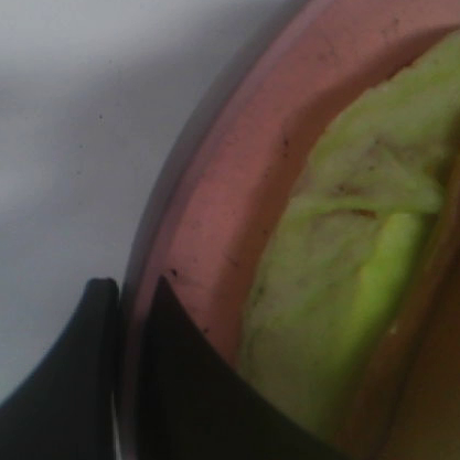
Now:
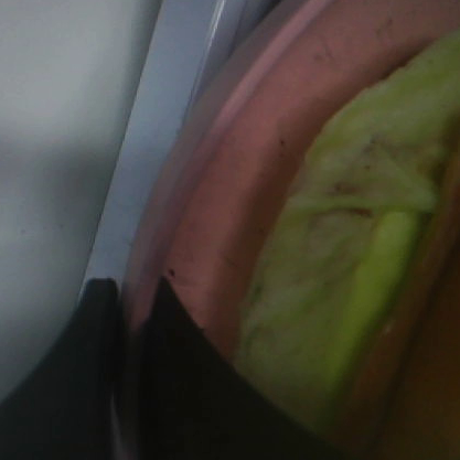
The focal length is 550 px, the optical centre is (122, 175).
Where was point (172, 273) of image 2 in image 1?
moved
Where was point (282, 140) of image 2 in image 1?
moved
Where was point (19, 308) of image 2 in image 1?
out of view
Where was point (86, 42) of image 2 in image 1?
out of view
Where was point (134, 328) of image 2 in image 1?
on the gripper
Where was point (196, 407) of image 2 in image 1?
on the gripper
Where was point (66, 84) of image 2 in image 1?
out of view
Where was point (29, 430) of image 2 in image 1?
on the gripper
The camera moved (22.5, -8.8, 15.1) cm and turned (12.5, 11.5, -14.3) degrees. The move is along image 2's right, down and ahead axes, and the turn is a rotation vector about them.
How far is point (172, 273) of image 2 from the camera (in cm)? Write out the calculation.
Same point in image 1: it moved, so can't triangulate
Depth ≈ 12.1 cm
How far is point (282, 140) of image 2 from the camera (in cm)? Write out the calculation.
Same point in image 1: it moved, so can't triangulate
Depth ≈ 12.1 cm
